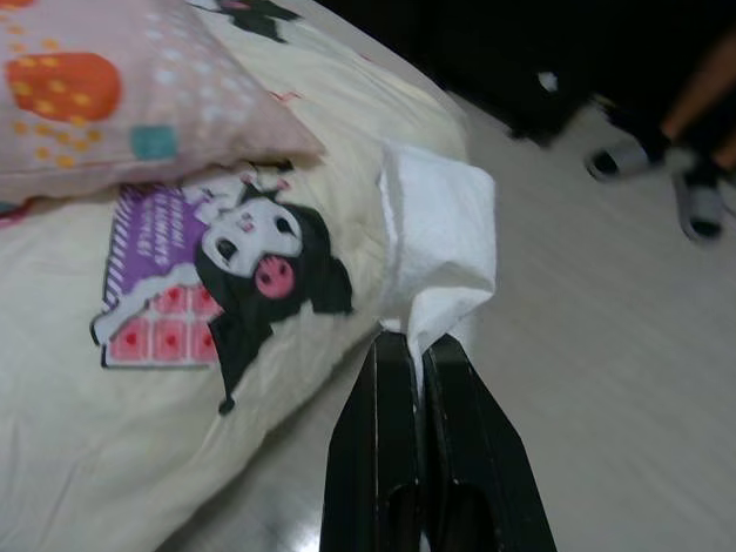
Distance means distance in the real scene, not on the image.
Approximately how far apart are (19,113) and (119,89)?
0.073 meters

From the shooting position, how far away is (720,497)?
2.844ft

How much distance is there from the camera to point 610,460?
2.883 ft

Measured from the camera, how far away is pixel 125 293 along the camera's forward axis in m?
0.401

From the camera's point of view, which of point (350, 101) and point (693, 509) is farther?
point (693, 509)

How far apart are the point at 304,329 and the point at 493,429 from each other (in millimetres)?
433

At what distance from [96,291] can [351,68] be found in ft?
1.454

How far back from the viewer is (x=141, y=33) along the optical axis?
42.2 cm

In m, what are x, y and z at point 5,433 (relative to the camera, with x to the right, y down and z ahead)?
(-0.254, 0.111, 0.334)

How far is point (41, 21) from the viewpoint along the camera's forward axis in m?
0.383

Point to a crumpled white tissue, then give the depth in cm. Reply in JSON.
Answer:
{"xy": [438, 231], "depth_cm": 10.3}

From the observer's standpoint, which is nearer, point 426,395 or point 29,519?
point 426,395

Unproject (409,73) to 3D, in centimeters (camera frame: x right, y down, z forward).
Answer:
(6.2, -30.5, 71.1)

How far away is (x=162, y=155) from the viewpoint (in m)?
0.422

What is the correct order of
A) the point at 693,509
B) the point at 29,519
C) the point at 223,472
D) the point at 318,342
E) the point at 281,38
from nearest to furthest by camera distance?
1. the point at 29,519
2. the point at 223,472
3. the point at 318,342
4. the point at 281,38
5. the point at 693,509

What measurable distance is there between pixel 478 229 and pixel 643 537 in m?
0.960

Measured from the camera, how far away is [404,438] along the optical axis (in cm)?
7.1

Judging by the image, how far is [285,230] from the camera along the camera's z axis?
1.592 ft
